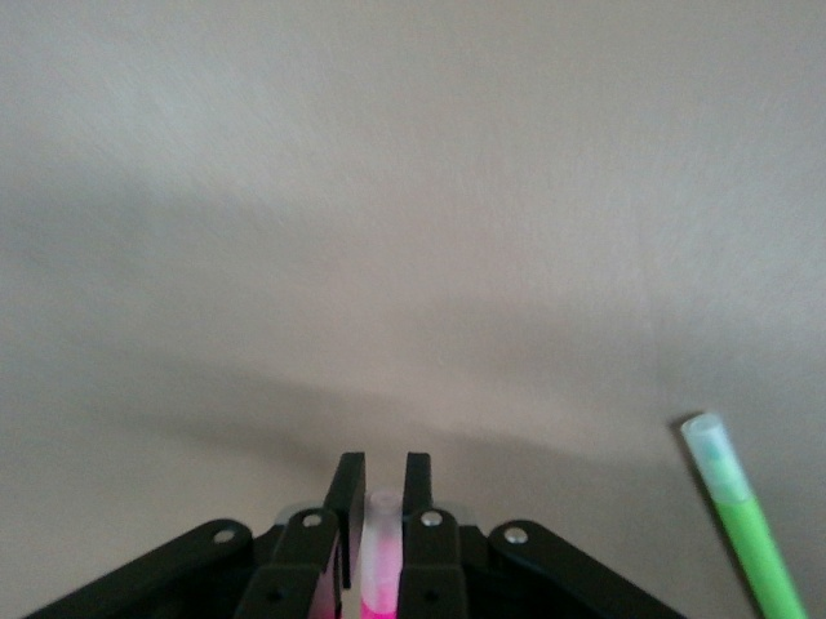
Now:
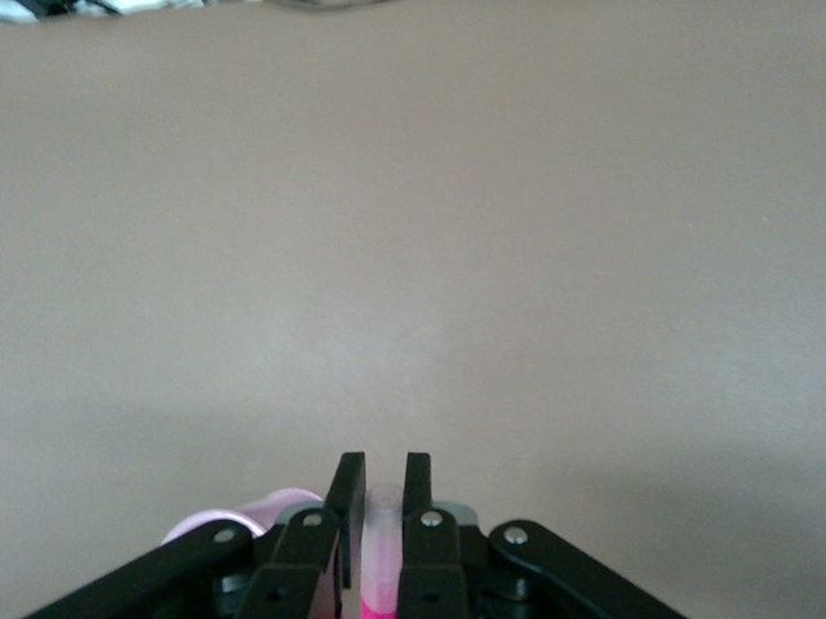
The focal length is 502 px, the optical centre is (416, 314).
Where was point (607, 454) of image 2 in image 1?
[226, 84]
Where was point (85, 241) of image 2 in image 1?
out of view
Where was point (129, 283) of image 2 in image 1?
out of view
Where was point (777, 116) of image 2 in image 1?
out of view
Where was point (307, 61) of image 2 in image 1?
out of view
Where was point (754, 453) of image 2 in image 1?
[450, 116]
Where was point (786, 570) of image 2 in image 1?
[444, 293]
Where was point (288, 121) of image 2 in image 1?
out of view
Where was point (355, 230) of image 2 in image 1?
out of view
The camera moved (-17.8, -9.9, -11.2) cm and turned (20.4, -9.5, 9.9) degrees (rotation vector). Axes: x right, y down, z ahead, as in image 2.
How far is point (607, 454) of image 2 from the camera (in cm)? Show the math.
Match in image 1: (226, 84)
Lens distortion: small
With the camera's turn undone = (226, 84) rotated by (-20.4, 9.5, -9.9) degrees = (310, 306)
Shift in x = 310 − 607 = -297 px
Pixels from centre = 310 − 416 = -106 px
Depth = (focal length × move right − pixels from centre × move ahead) / shift = (502 × (-17.8) − (-106) × (-11.2)) / (-297) = (-8935.6 − 1187.2) / (-297) = -10122.8 / (-297) = 34.1 cm
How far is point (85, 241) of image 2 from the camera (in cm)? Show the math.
Match in image 1: out of view, so can't triangulate
Estimated depth ≈ 46.0 cm
